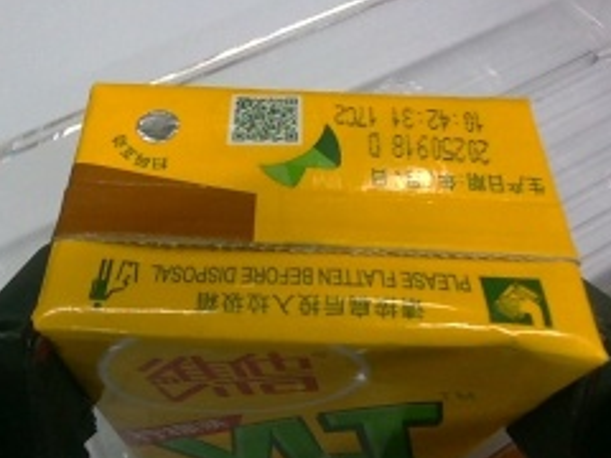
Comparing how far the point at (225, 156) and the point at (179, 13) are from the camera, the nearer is the point at (225, 156).
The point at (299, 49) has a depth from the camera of 0.25 m.
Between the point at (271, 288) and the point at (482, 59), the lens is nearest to the point at (271, 288).
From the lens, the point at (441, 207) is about 0.06 m away.
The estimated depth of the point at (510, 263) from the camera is 0.06 m.
